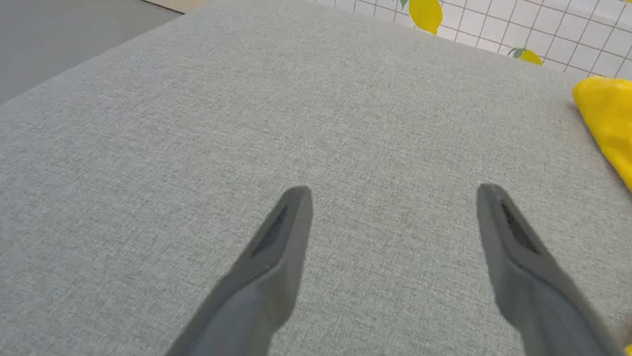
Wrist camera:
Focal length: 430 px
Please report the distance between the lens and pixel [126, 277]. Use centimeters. 20.4 centimeters
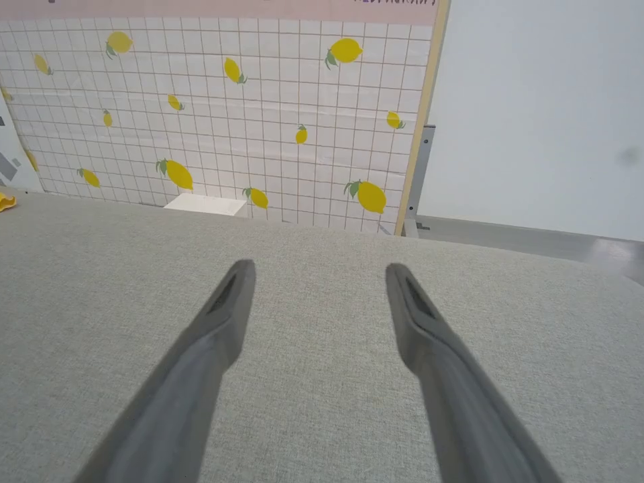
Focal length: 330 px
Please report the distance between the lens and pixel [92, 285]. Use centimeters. 31.7 centimeters
